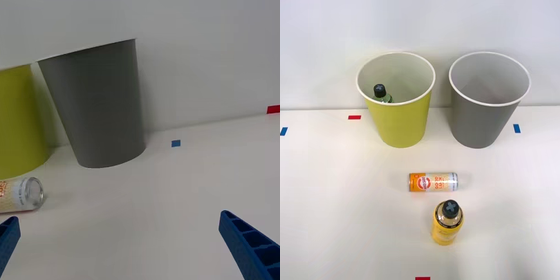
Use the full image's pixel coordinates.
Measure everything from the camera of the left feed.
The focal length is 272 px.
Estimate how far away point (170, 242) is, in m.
0.306
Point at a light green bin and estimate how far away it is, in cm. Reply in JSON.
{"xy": [0, 122], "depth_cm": 55.9}
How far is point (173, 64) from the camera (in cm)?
62.7
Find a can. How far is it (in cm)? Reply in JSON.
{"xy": [5, 195], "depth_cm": 42.3}
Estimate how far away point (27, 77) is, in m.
0.591
